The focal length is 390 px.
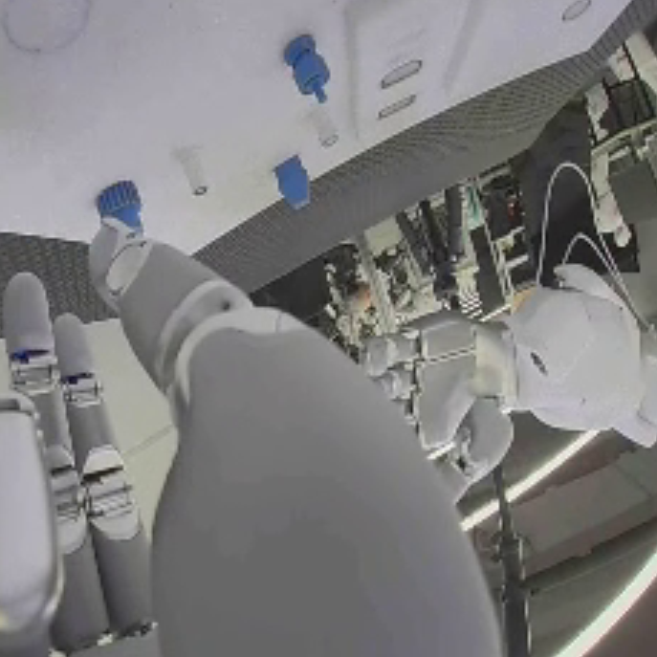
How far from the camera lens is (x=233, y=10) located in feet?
0.385

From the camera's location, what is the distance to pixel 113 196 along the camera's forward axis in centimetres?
16.5

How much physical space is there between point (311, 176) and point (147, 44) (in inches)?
8.23

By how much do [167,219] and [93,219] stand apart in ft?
0.205

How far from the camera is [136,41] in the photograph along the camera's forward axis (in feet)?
0.342

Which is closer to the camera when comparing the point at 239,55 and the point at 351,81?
the point at 239,55

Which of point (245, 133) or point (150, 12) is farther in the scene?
point (245, 133)

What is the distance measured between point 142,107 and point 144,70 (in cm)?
1.9

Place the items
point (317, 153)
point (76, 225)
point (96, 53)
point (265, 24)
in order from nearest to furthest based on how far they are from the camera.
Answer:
point (96, 53), point (265, 24), point (76, 225), point (317, 153)

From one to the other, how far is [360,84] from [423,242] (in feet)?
2.181

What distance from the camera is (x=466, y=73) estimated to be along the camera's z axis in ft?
0.809

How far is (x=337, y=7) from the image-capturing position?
14.3 centimetres

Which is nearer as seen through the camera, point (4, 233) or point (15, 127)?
point (15, 127)

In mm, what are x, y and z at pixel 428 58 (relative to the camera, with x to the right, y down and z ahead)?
(62, -116, 203)

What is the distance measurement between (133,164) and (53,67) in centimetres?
7.7

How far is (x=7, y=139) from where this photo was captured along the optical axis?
0.099m

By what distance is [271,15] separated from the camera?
130mm

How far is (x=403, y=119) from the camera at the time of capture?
28.0cm

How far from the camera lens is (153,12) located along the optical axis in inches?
3.87

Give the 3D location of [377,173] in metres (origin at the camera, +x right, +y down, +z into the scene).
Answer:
(0.054, -0.125, 0.405)

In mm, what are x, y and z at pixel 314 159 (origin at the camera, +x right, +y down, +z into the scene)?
(-6, -98, 282)

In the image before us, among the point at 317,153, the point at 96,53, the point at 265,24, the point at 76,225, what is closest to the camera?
the point at 96,53

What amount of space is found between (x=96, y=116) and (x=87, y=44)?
0.112ft
